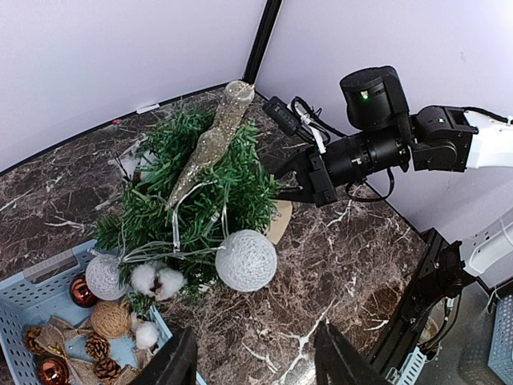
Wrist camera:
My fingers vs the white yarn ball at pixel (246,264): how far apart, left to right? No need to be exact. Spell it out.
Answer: left by five millimetres
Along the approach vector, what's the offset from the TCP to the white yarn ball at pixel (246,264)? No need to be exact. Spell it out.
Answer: ninety-nine millimetres
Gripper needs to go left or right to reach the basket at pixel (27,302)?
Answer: left
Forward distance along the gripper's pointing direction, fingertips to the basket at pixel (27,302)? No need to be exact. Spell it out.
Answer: one hundred thirty-four millimetres
